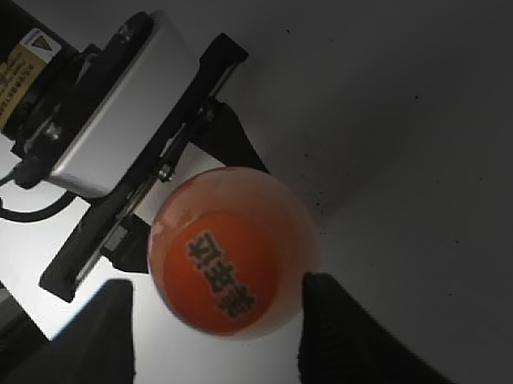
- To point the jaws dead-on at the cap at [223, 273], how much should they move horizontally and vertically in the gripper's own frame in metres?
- right 0.002 meters and up 0.004 meters
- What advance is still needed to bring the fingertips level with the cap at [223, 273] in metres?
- 0.013 meters
